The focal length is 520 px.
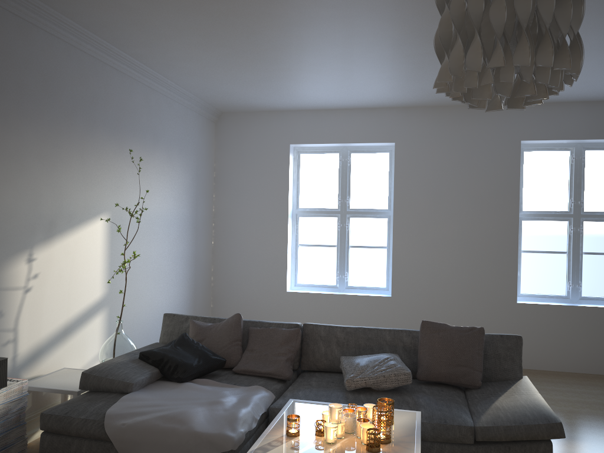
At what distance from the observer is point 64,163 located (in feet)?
12.0

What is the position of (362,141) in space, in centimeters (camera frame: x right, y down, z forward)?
(68, -105, 588)

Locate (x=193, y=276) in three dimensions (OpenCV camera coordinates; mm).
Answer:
(-1197, 460, 5786)

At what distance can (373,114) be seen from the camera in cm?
585

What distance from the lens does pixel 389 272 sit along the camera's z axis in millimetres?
6043

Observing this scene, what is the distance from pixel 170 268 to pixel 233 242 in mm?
1135

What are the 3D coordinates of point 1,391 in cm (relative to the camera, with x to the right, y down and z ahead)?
(-162, 85, 282)

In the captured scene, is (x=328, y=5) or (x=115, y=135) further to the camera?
(x=115, y=135)

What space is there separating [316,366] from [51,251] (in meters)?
1.97

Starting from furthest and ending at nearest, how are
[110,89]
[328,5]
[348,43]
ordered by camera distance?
[110,89]
[348,43]
[328,5]

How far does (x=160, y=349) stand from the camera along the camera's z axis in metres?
3.37

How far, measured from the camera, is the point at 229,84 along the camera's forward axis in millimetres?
5027

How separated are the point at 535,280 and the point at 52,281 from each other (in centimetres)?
476

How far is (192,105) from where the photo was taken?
557 cm

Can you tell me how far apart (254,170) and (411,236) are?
1971 millimetres

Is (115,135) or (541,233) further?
(541,233)

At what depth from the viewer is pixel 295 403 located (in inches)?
106

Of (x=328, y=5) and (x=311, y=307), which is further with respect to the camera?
(x=311, y=307)

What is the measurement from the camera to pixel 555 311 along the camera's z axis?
544cm

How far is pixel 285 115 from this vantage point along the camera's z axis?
6.08 m

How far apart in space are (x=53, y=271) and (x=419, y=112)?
402 centimetres

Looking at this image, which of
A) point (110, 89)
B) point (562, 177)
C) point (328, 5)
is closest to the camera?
point (328, 5)

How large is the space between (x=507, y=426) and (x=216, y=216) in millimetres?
4351
